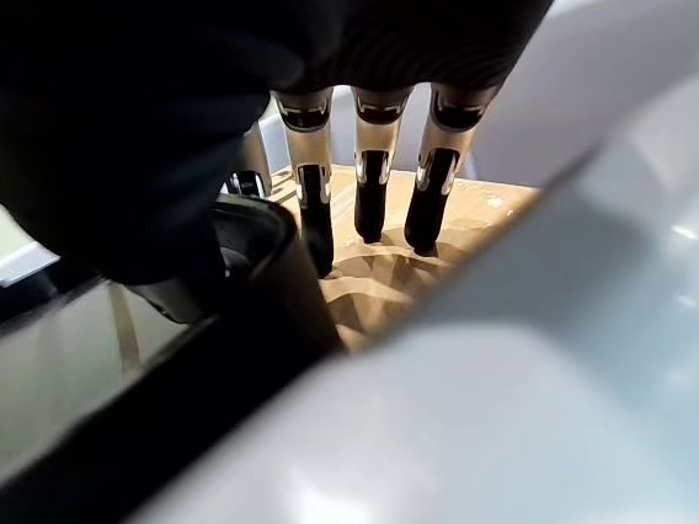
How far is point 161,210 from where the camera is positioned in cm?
6.4

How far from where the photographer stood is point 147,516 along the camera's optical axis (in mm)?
77

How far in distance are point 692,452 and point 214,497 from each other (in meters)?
0.101

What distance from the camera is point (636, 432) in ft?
0.280

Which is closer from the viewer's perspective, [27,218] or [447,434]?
[27,218]

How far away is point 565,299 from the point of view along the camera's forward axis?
0.109 metres

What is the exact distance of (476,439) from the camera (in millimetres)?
85

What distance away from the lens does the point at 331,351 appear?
122 mm

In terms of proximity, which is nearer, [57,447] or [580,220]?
[57,447]

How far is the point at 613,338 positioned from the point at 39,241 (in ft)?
0.420

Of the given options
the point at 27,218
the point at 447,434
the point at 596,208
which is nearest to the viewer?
the point at 27,218

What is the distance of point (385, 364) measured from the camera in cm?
10.2

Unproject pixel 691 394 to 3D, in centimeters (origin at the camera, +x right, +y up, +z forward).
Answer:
(7.8, -3.0, 8.9)

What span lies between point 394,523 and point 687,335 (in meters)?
0.086

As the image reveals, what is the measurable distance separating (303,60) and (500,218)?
12.3 centimetres

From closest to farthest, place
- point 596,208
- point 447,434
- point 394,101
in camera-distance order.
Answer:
point 447,434 < point 394,101 < point 596,208

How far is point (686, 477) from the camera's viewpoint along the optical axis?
79 millimetres

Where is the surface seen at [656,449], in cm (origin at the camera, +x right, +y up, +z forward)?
(6.5, -4.0, 8.3)

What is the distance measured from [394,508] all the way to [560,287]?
0.075m

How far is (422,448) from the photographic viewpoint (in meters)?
0.084

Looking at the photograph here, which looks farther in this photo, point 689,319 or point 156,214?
point 689,319

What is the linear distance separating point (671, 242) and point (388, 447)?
0.101 m

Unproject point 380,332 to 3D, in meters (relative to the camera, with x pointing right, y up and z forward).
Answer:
(0.009, -0.021, 0.114)
